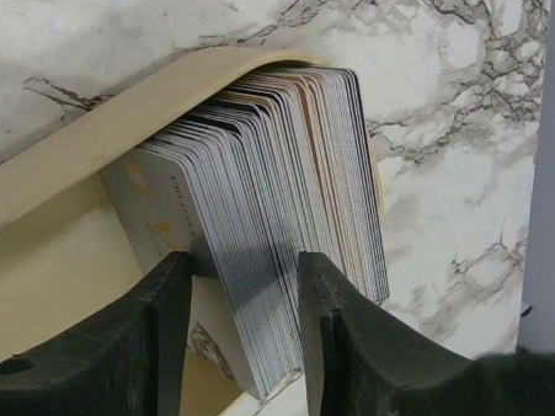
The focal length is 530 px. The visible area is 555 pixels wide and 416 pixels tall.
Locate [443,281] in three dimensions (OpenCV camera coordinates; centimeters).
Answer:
(10.2, 4.5, 32.9)

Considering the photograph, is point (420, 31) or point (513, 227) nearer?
point (420, 31)

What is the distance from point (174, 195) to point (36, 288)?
0.210 ft

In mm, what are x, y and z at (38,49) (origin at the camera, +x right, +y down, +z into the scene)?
(-69, -46, 151)

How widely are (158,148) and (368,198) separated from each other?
0.231ft

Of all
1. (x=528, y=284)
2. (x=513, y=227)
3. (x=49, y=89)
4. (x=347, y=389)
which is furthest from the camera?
(x=528, y=284)

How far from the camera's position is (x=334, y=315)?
0.10 m

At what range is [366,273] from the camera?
17.7cm

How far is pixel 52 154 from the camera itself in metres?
0.14

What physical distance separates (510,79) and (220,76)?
0.23 m

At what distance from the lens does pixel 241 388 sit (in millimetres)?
183

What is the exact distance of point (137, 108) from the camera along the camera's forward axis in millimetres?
148

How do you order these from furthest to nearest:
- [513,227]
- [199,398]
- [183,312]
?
1. [513,227]
2. [199,398]
3. [183,312]

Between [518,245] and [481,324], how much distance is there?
0.202ft

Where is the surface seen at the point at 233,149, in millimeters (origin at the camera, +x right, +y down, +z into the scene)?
(-11, -15, 135)

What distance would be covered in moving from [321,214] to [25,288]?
95 mm

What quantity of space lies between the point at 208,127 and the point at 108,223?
60mm

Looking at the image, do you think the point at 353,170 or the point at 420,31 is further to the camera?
the point at 420,31

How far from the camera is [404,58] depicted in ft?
0.82

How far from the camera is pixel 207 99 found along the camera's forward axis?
0.15 meters

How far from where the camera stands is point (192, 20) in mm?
178

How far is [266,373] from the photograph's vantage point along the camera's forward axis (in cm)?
16.3

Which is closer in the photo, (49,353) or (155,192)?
(49,353)
